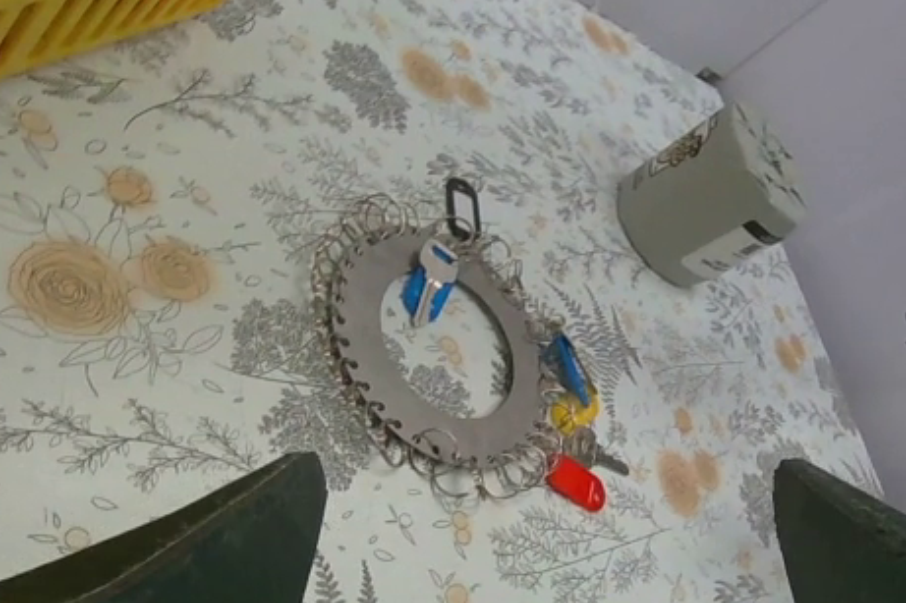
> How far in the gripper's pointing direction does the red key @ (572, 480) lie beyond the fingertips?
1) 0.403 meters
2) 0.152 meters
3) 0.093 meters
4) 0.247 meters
2
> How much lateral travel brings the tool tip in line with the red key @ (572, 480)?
right: 0.012 meters
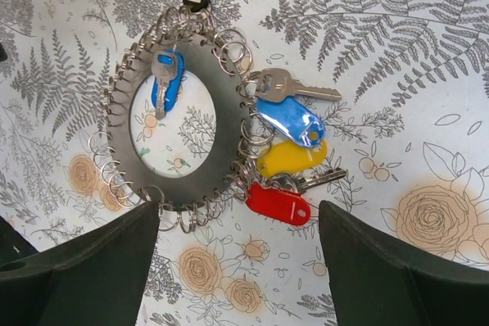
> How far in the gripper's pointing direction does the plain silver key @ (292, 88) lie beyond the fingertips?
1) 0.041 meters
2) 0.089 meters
2
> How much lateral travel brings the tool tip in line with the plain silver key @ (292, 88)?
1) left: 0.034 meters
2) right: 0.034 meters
2
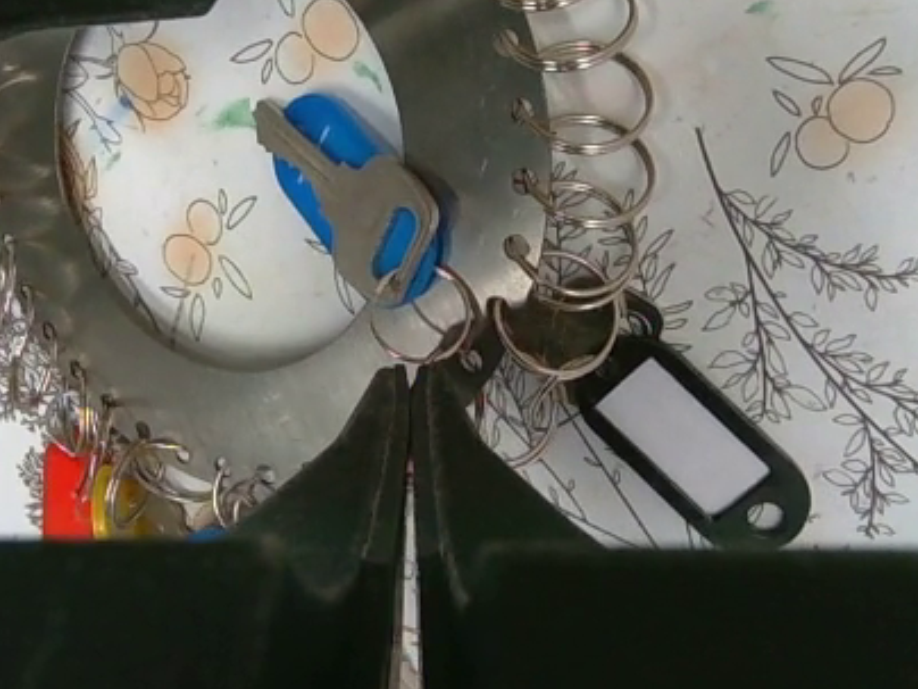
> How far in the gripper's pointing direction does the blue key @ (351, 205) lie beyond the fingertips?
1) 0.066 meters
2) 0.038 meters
2
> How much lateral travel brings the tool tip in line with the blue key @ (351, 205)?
left: 0.012 meters
